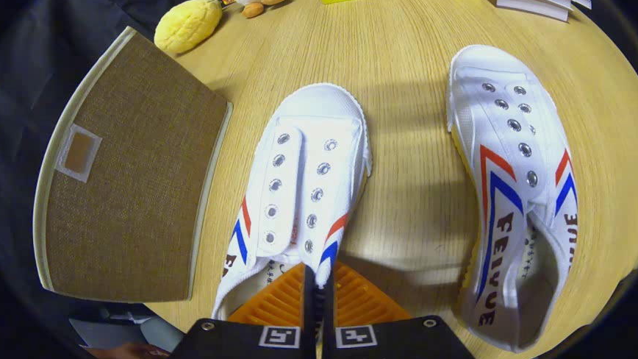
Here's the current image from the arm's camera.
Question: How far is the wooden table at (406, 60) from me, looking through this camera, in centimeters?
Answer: about 20.3 cm

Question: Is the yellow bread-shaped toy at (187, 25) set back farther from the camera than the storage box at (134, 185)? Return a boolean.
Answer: true

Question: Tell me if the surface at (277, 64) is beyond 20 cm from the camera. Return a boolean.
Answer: true

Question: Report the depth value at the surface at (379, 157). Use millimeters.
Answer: about 183 mm

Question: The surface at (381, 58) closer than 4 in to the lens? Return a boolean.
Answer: false

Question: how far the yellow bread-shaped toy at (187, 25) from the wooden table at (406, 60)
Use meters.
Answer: about 0.433 m

